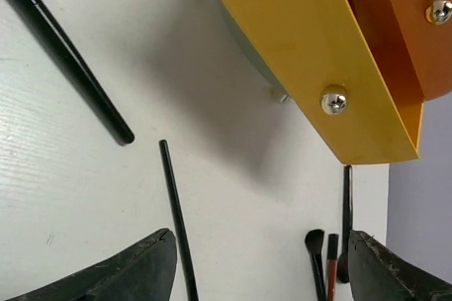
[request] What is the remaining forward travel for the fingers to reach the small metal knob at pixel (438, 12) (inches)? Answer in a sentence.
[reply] The along-axis distance from the fingertips to the small metal knob at pixel (438, 12) works out to 8.1 inches.
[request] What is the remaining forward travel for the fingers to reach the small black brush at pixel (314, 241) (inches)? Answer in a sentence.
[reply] The along-axis distance from the fingertips to the small black brush at pixel (314, 241) works out to 8.2 inches.
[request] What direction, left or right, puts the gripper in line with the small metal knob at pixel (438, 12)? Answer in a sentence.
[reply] Horizontally, the small metal knob at pixel (438, 12) is offset from the gripper to the right.
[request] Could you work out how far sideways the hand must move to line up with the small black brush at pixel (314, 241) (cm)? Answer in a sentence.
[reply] Centering the tool tip on the small black brush at pixel (314, 241) calls for a sideways translation of 5.8 centimetres to the right.
